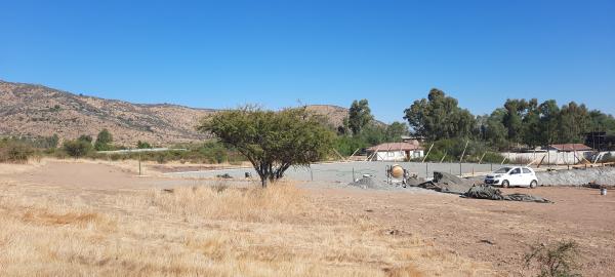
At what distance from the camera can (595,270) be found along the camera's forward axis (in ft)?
41.2

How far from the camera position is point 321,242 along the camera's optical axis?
1471 cm

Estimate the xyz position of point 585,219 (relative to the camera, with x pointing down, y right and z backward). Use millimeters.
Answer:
(3257, 11265, -22719)

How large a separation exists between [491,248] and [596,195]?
2805 centimetres

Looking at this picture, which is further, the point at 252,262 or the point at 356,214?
the point at 356,214

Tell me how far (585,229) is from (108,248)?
15.9 meters

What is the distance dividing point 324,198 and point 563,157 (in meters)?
57.8

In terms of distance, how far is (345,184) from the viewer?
42.7 m

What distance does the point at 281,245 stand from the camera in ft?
45.0

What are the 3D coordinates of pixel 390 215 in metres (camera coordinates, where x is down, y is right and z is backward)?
(3.07, 3.28, -22.28)

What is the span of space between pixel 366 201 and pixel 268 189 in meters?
5.69

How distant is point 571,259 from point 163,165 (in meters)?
65.7

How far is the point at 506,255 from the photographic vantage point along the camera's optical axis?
13977 millimetres

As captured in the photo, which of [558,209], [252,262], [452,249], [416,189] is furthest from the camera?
[416,189]

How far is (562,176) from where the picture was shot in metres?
51.9

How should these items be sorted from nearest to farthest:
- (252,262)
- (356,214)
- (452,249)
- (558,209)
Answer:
(252,262), (452,249), (356,214), (558,209)

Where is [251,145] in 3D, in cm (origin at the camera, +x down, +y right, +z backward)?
(33, -278, -2789)

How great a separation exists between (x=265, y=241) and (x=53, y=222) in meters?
5.55

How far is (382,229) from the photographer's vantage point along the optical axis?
59.4 feet

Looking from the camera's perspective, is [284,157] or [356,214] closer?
[356,214]

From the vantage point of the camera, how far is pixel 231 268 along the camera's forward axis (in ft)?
30.6

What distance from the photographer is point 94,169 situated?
5531cm

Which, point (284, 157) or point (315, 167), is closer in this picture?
point (284, 157)
